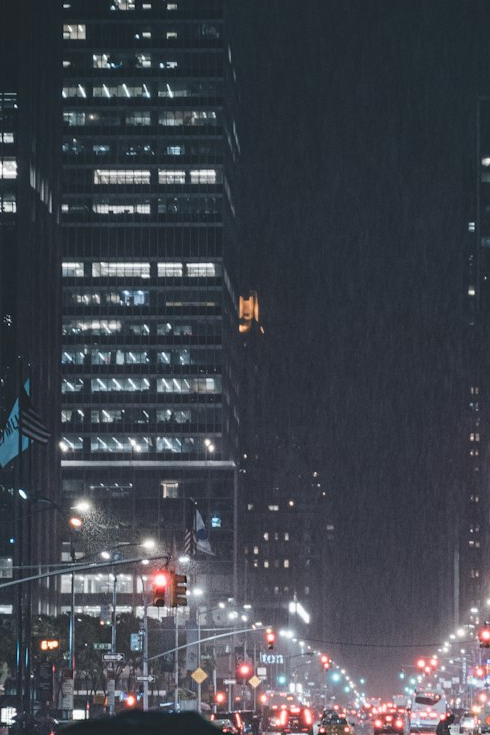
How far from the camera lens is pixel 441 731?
64.9m

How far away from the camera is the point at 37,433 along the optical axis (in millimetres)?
64004

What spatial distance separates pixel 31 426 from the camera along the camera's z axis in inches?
2521

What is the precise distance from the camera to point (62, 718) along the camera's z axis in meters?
77.5

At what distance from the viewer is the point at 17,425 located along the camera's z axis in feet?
210
